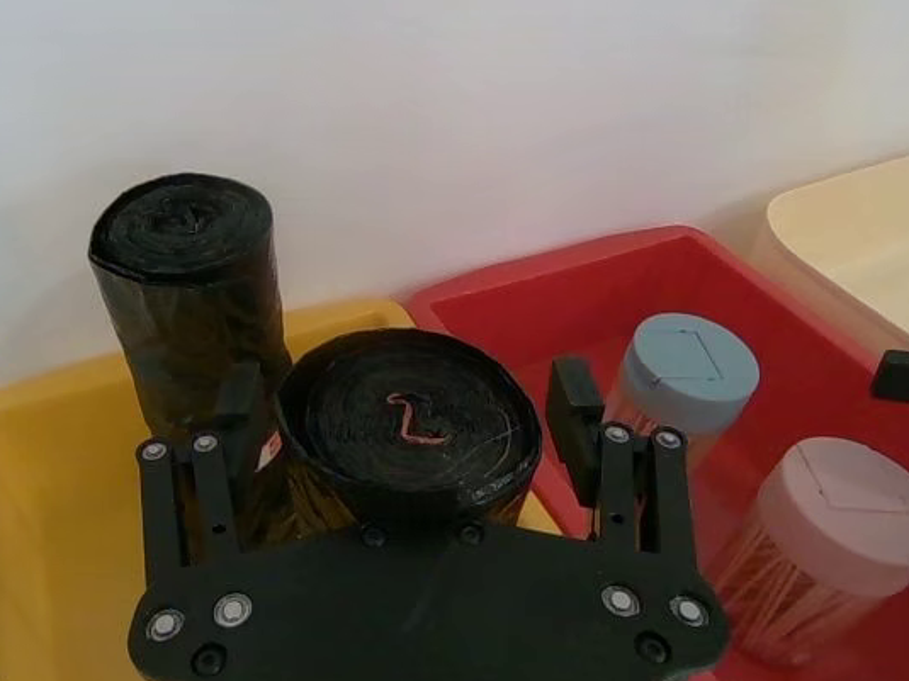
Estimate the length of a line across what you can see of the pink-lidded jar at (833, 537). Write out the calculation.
Real span ~ 9.4 cm
Opposite edges: (756, 656), (885, 458)
Span in pixels = sqrt((885 - 756)**2 + (656 - 458)**2) = 236 px
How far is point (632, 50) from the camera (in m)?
0.30
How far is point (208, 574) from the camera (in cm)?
11.7
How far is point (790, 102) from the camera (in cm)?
37.8
